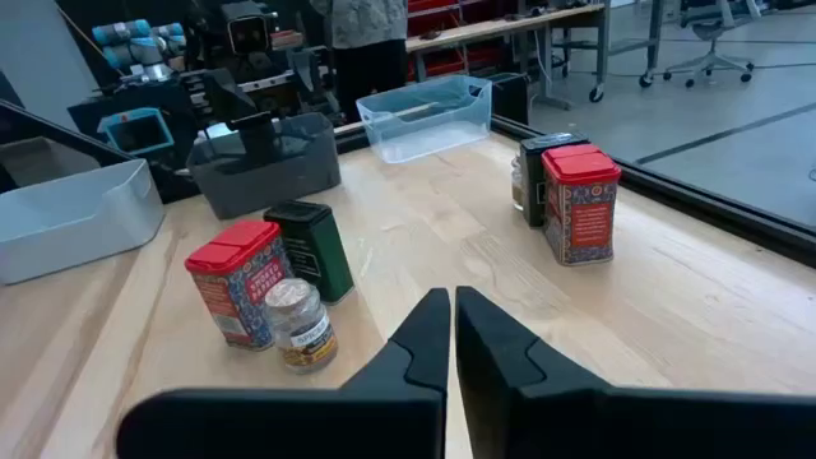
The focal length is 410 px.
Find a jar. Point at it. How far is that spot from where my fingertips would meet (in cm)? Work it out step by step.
Where the fingertips would meet: pixel (449, 302), depth ≈ 10.9 cm
Jar: pixel (298, 318), depth ≈ 27.3 cm
Ahead = object depth - fingertip depth = 27.3 - 10.9 = 16.4 cm
Right of the fingertips ≈ -8.4 cm
Down from the fingertips ≈ 3.8 cm
Total distance = sqrt(ahead^2 + right^2 + down^2) = sqrt(16.4^2 + (-8.4)^2 + 3.8^2) = 18.8 cm
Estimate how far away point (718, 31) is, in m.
3.278
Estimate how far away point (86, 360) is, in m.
0.346
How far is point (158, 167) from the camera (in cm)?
62.6
